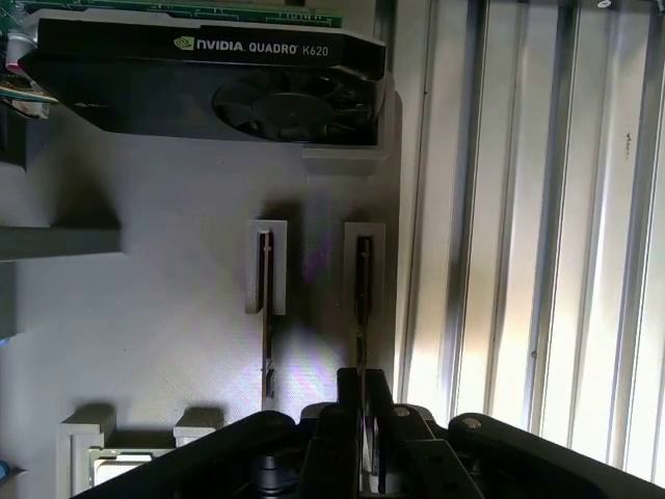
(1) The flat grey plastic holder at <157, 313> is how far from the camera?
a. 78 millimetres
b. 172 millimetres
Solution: b
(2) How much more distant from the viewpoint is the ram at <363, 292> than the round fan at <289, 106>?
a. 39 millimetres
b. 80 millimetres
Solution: a
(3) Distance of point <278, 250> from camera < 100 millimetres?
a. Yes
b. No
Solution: b
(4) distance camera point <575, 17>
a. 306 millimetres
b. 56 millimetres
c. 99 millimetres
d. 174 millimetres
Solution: d
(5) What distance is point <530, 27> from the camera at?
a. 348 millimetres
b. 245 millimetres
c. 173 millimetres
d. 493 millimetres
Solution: c
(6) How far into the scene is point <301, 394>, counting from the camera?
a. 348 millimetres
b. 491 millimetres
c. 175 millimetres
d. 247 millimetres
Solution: c
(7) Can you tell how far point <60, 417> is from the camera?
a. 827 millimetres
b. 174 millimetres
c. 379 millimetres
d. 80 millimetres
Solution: b
